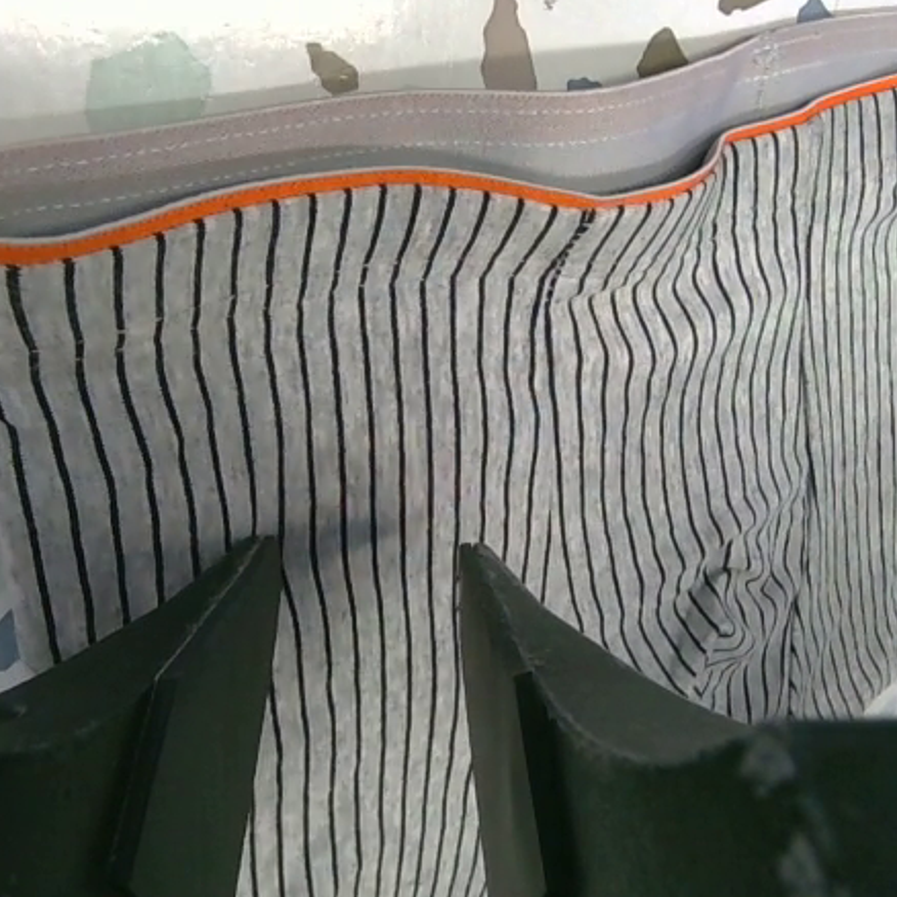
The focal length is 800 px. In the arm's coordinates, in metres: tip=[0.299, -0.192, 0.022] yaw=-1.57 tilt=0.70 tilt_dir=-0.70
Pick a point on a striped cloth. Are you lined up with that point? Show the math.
Striped cloth: pixel (721, 400)
Spot straight below the gripper: (343, 537)
Offset right in the image ≈ 0.108 m
Offset up in the image ≈ 0.013 m
Image right, in the arm's axes = (cos(yaw), sin(yaw)) = (cos(-1.57), sin(-1.57)) = (0.001, -1.000)
Image up, in the arm's axes = (-sin(yaw), cos(yaw)) = (1.000, 0.001)
Move = offset right * image right + offset up * image up = 0.108 * (0.001, -1.000) + 0.013 * (1.000, 0.001) = (0.013, -0.108) m
New position = tip + move = (0.299, -0.192) + (0.013, -0.108) = (0.312, -0.300) m
Distance to move = sqrt(0.013^2 + (-0.108)^2) = 0.109 m
Lined up (within 0.02 m)? 0.109 >= 0.02, so no
